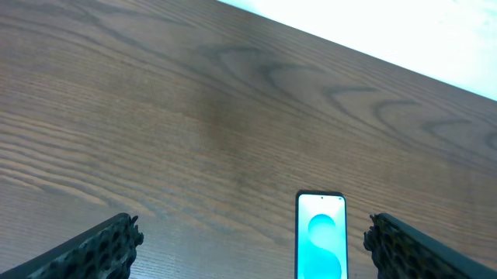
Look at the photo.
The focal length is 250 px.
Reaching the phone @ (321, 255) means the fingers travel 100 mm to the right, 224 mm down and 170 mm forward.
